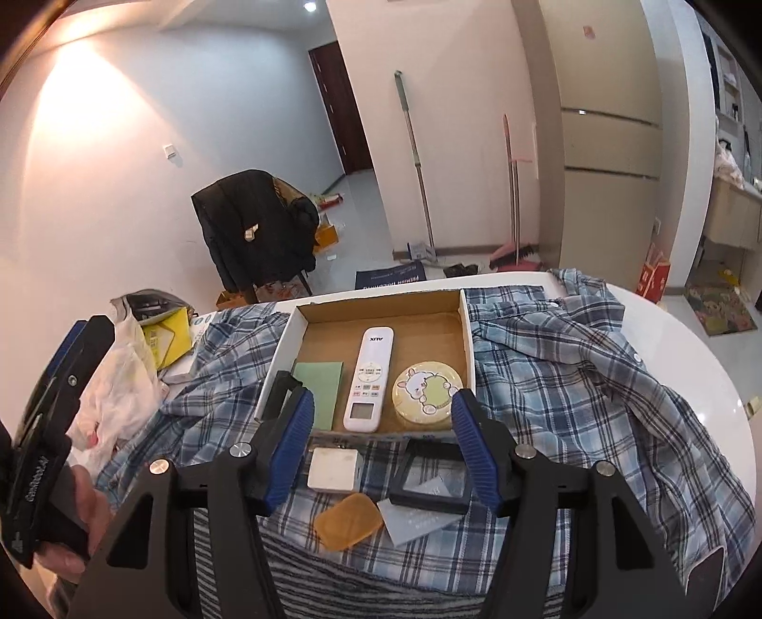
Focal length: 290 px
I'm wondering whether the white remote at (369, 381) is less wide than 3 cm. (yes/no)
no
